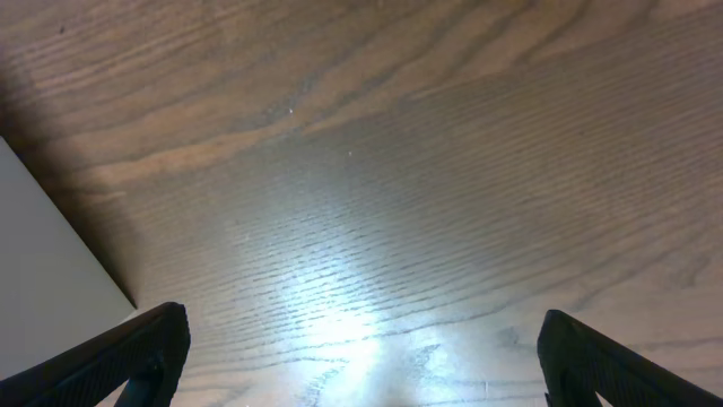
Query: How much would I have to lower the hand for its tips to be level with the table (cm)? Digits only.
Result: 16.5
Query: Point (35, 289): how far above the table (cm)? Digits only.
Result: 5.4
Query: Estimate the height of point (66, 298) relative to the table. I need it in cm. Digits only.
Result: 4.2
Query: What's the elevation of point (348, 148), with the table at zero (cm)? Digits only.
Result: 0.0
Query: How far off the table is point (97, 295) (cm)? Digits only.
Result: 2.1
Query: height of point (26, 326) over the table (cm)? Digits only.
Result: 7.2
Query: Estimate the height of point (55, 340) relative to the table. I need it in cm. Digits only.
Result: 6.5
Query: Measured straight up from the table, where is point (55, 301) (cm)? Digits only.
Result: 4.9
